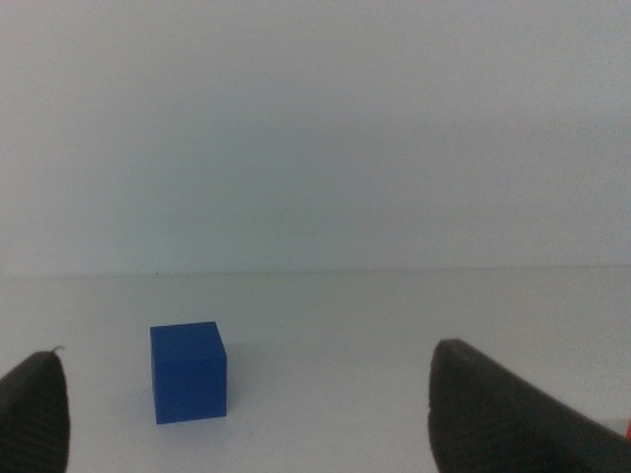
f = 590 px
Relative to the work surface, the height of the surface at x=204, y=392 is 26 mm.
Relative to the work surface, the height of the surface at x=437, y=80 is 207 mm.
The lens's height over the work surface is 286 mm.
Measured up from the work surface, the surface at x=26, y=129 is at 160 mm.
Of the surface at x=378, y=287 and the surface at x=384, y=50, the surface at x=384, y=50 is higher.
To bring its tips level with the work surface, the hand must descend 212 mm.
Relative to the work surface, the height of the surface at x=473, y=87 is 201 mm.
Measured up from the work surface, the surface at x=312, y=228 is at 52 mm.
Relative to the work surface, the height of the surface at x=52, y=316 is 0 mm.
